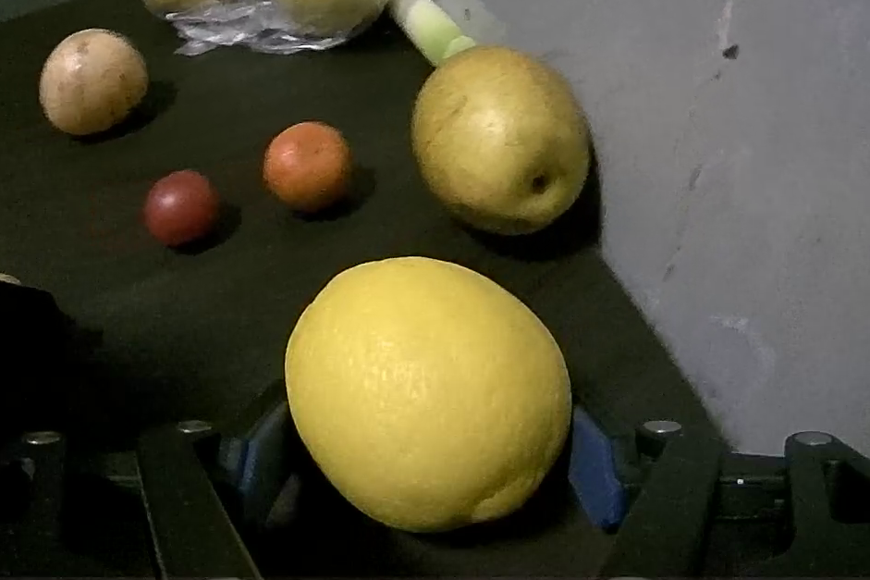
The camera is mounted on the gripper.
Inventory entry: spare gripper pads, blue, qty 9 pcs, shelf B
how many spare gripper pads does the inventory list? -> The inventory lists 9 pcs of spare gripper pads.
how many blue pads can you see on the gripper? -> two blue pads
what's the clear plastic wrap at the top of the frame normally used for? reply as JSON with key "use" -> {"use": "wrapping or packaging food to protect it and keep it fresh"}
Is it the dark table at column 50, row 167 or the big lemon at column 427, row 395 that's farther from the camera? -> dark table
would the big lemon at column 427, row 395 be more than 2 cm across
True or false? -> true
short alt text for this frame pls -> Gripper around a yellow fruit on a dark table
